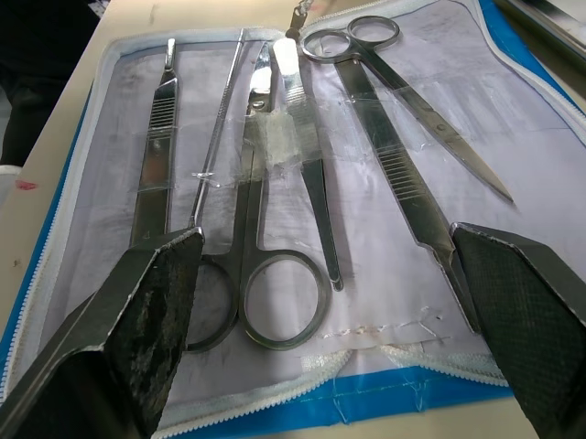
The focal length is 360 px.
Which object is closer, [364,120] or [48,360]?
[48,360]

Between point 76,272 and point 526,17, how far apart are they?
196mm

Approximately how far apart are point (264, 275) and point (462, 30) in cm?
13.9

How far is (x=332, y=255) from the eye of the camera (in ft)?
0.335

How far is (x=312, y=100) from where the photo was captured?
0.140m

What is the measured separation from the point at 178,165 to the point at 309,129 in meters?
0.049

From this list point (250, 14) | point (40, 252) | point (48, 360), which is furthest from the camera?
point (250, 14)

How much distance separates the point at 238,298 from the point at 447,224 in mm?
62

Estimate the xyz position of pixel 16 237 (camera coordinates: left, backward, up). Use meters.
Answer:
(0.086, -0.111, -0.007)

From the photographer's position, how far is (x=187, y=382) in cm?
8.7

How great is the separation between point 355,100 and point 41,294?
0.394 feet

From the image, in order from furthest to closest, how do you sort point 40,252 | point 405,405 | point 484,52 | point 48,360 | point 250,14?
point 250,14
point 484,52
point 40,252
point 405,405
point 48,360

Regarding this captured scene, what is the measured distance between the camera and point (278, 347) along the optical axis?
8.9 cm

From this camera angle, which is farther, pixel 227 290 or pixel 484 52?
pixel 484 52

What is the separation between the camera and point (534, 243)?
73mm

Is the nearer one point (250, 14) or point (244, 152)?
point (244, 152)

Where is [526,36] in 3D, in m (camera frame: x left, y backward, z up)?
(-0.099, -0.151, 0.076)

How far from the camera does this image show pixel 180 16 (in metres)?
0.205

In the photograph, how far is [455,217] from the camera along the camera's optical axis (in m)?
0.105

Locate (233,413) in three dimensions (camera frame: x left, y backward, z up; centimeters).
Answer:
(1.3, -8.0, -4.5)

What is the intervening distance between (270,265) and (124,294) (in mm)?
48

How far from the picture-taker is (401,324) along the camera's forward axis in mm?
89

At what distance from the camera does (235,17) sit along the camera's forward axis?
195 mm
